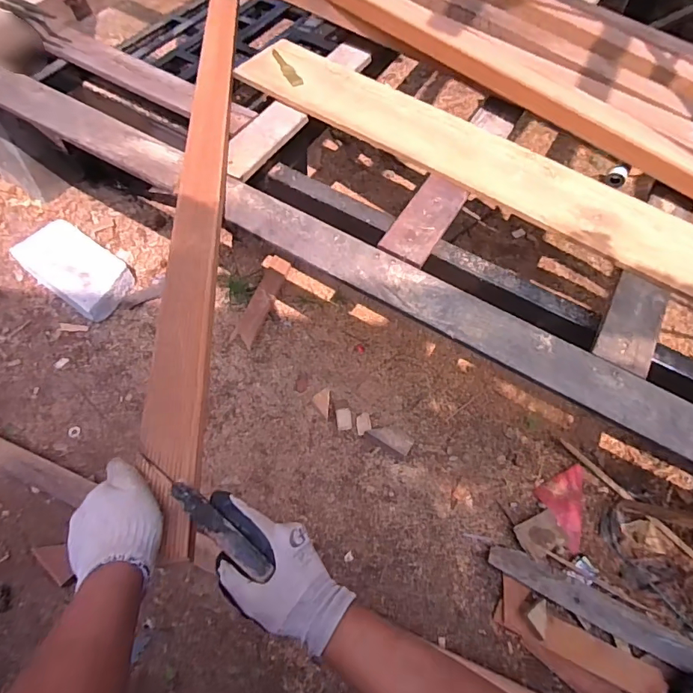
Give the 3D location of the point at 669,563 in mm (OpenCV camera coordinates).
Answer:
(958, 645, 1352)

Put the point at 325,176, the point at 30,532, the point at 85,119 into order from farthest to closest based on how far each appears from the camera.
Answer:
the point at 325,176 > the point at 30,532 > the point at 85,119

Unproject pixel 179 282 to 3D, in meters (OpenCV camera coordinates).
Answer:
(-0.256, -0.098, 0.701)

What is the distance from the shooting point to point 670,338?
183.7 centimetres

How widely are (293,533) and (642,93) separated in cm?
131.7

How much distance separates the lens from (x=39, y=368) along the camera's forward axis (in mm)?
1494

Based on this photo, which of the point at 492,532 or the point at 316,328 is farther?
the point at 316,328

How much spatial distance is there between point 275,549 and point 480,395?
129.6 cm

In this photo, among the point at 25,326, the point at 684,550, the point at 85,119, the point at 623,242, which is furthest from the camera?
the point at 25,326

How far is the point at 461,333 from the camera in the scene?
2.593ft

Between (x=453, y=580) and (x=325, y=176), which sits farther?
(x=325, y=176)

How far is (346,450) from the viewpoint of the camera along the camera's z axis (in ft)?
4.716

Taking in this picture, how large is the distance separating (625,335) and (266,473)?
101.5 centimetres

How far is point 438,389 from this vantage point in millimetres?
1598

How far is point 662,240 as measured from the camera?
2.946 feet

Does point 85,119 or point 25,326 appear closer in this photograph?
point 85,119

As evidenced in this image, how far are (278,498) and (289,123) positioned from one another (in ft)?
3.299

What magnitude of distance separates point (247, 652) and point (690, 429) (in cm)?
110.0

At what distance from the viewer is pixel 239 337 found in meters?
1.574

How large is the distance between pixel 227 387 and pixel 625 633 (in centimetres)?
133.8

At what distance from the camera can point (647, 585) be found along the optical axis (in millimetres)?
1316

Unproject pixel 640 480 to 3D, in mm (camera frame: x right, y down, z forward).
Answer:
(948, 430, 1466)

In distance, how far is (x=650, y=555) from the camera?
136.3 cm
